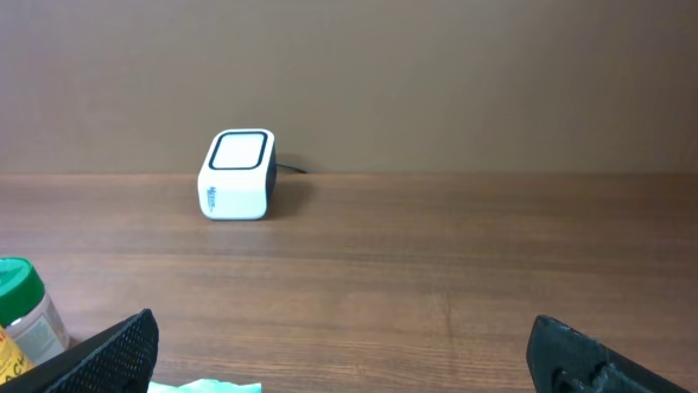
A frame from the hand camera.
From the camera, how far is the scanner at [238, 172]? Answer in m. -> 0.500
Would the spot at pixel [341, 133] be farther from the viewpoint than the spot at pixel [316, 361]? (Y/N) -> Y
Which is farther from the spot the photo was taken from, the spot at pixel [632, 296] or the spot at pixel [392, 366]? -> spot at pixel [632, 296]
